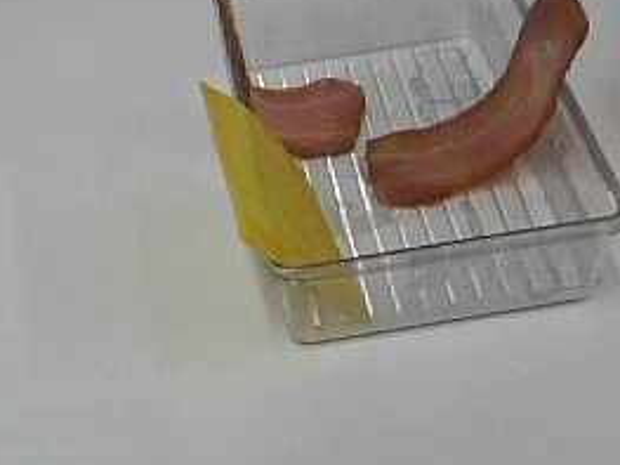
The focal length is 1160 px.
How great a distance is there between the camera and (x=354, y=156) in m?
0.527

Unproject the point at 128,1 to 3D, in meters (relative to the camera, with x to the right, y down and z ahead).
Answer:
(-0.096, -0.121, 0.618)

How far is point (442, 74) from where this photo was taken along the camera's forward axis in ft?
1.854

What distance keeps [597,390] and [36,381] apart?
21.4 cm

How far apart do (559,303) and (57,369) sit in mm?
200

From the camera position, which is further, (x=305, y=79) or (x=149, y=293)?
(x=305, y=79)

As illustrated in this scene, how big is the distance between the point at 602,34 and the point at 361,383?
0.239 m

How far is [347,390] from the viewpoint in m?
0.439

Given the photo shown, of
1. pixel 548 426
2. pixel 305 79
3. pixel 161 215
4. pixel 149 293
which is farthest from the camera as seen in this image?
pixel 305 79

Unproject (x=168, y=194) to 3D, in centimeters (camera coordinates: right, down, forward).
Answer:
(-6.3, -1.7, 51.7)

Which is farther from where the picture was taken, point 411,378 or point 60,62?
point 60,62

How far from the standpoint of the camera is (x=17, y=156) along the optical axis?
538 millimetres

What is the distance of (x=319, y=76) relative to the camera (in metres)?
0.570

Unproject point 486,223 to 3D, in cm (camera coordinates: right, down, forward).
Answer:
(7.4, -0.4, 49.5)

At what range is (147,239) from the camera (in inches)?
19.65

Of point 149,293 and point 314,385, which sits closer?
point 314,385

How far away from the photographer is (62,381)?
17.62 inches

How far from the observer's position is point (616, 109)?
0.543 m

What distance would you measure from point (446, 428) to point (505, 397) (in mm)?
26

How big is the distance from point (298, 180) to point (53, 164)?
126 millimetres

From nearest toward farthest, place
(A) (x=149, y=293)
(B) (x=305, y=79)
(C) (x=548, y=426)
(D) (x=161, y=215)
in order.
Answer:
(C) (x=548, y=426) < (A) (x=149, y=293) < (D) (x=161, y=215) < (B) (x=305, y=79)

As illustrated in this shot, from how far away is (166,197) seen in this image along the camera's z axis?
51.7cm

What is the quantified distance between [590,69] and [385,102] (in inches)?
3.84
